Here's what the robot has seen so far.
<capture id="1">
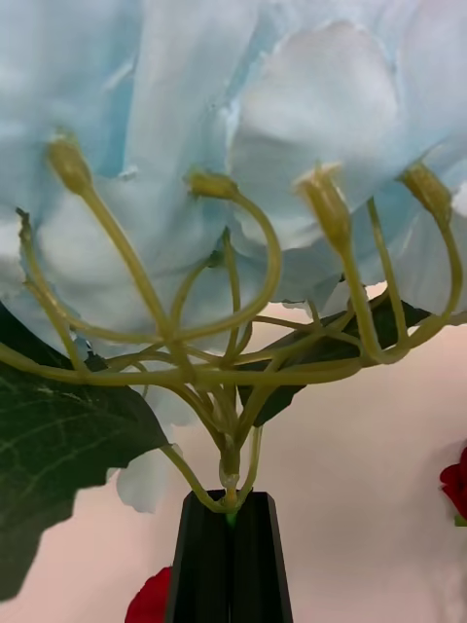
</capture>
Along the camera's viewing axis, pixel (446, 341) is 0.31m out.
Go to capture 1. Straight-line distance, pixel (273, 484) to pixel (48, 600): 0.19m.
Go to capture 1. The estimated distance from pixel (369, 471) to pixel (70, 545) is 0.23m.
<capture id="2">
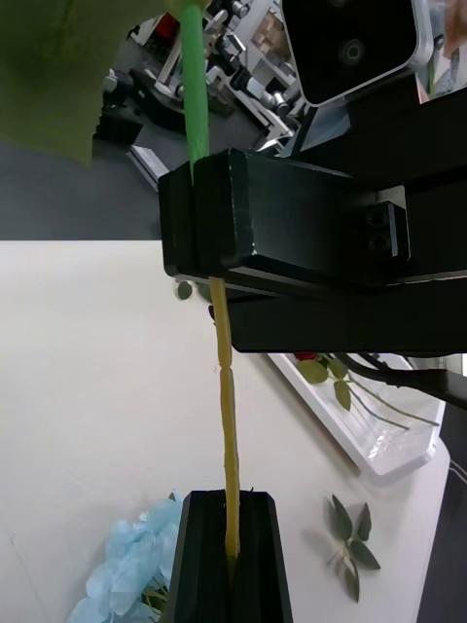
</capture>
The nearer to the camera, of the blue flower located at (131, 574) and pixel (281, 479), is the blue flower located at (131, 574).
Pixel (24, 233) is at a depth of 1.63m.
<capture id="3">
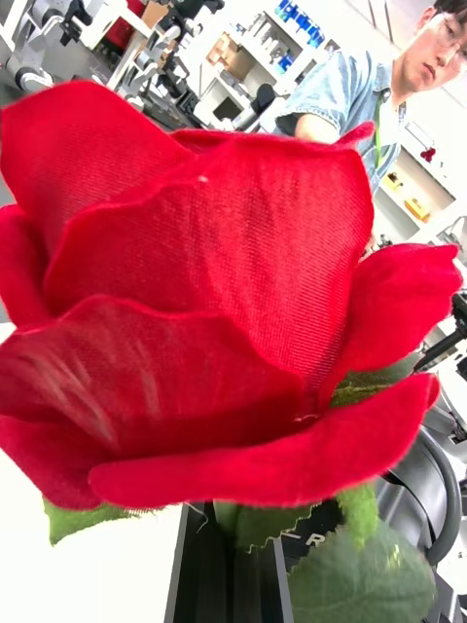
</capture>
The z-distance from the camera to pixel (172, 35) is 3.28m.
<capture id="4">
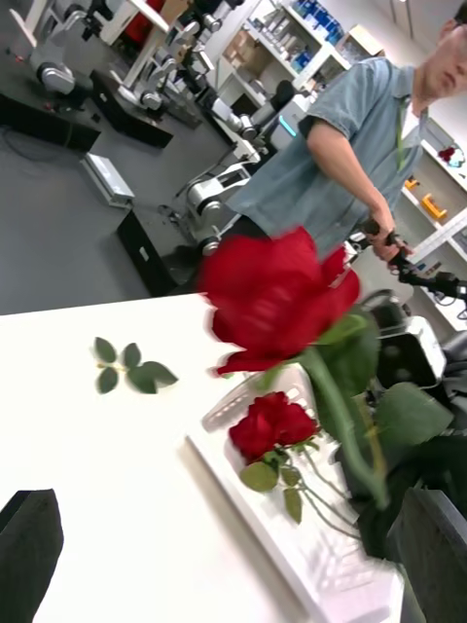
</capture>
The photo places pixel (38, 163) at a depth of 2.17m.
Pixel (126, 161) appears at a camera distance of 3.05m.
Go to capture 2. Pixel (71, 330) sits 0.49m from the camera.
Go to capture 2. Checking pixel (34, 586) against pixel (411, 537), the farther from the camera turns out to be pixel (411, 537).
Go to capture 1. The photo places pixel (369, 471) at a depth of 0.30m.
